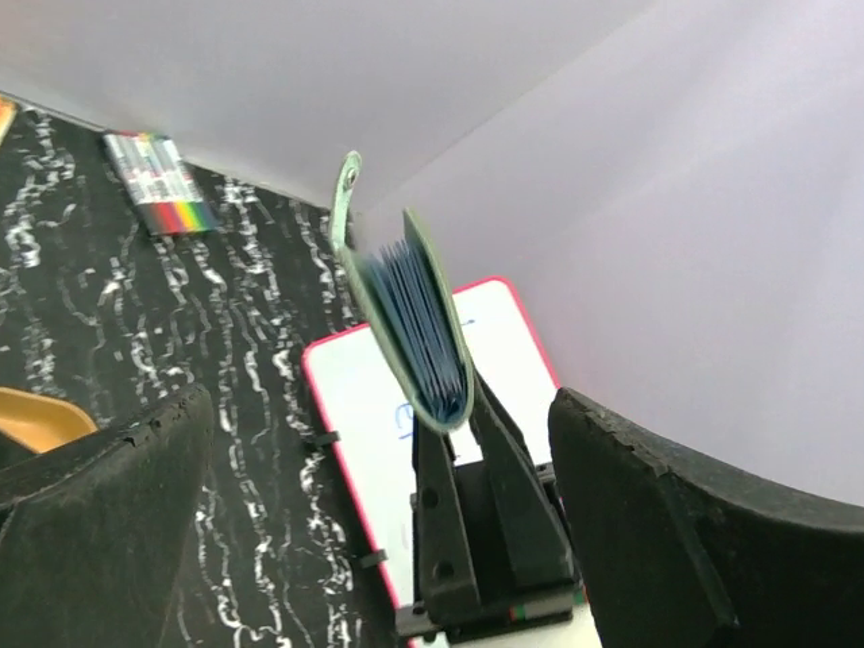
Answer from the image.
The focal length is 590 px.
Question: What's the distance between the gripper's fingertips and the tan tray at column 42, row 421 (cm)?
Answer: 44.4

